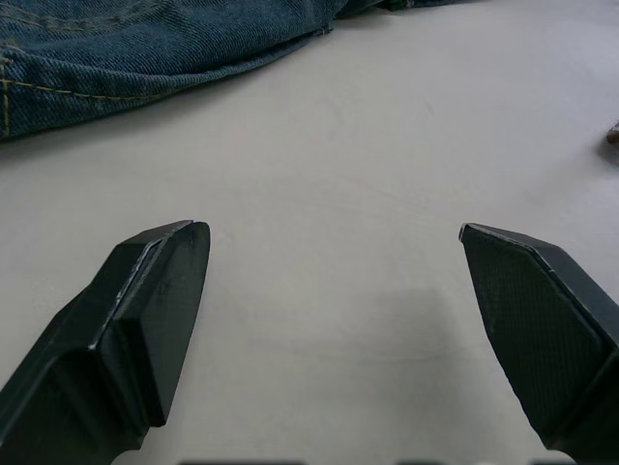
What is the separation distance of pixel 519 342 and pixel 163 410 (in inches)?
2.67

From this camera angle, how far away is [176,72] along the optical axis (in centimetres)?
15.8

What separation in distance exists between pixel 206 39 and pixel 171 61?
20mm

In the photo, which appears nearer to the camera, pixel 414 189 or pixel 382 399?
pixel 382 399

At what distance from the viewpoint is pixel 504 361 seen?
8.0 centimetres

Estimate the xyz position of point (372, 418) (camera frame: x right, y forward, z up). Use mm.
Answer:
(16, 97, -48)

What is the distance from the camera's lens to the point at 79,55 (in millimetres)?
135

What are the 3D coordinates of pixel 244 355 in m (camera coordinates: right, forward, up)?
(-0.018, 0.104, -0.034)

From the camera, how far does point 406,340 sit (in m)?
0.112

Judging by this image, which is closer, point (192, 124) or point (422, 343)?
point (422, 343)

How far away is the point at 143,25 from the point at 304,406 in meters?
0.161

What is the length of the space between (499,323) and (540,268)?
1.9 centimetres

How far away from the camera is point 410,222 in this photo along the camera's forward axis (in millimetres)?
143

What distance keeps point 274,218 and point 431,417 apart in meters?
0.079

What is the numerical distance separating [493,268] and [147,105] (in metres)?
0.156

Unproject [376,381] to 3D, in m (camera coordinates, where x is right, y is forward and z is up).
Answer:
(0.018, 0.104, -0.041)

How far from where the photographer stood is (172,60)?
0.155 metres

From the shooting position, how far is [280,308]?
4.47 inches

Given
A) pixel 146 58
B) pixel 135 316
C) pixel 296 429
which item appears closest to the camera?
pixel 135 316

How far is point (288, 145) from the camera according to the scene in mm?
164

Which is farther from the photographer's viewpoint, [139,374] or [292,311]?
[292,311]

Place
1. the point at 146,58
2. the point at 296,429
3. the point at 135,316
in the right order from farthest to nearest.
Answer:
the point at 146,58 > the point at 296,429 > the point at 135,316

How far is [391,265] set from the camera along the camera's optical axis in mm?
129
